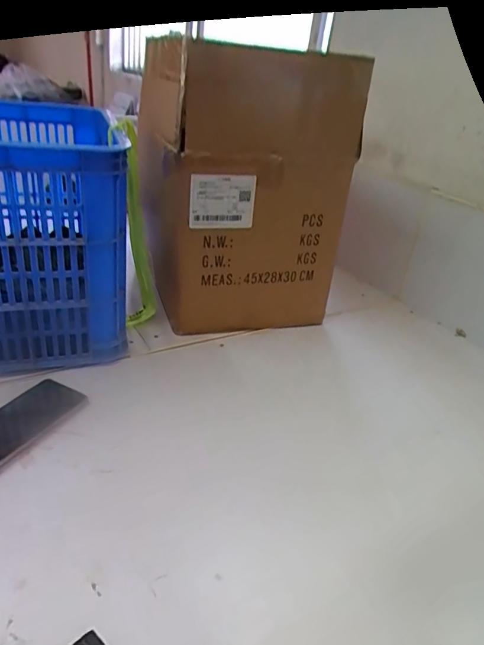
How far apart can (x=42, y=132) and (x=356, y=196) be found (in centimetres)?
69.2

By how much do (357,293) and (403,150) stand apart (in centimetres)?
31.7

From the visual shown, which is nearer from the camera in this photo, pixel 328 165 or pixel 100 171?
pixel 100 171

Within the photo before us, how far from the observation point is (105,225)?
0.598 meters

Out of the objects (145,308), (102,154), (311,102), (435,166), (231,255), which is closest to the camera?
(102,154)

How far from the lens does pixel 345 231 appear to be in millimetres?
1138

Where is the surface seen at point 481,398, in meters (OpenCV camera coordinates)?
(0.408, 0.129, 0.798)

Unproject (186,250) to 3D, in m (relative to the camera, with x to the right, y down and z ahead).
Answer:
(-0.087, -0.112, 0.728)

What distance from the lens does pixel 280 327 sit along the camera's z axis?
866 millimetres

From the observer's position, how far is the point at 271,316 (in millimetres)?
850

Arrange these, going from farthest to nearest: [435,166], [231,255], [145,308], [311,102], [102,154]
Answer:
[435,166], [145,308], [231,255], [311,102], [102,154]

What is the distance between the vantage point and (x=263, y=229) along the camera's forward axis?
2.497 feet

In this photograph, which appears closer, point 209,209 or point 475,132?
point 209,209

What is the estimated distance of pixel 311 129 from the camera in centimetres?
69.1

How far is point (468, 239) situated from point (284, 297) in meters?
0.364

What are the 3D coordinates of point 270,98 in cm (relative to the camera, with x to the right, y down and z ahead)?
(4.0, -31.2, 65.3)

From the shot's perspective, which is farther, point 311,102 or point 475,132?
point 475,132

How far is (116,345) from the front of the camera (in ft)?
2.352

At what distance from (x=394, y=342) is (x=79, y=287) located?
561mm

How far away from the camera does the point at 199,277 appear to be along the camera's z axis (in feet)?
2.492

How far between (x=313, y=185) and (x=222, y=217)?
0.499 ft

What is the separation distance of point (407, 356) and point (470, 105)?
1.636 ft

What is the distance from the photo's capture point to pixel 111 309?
0.685m
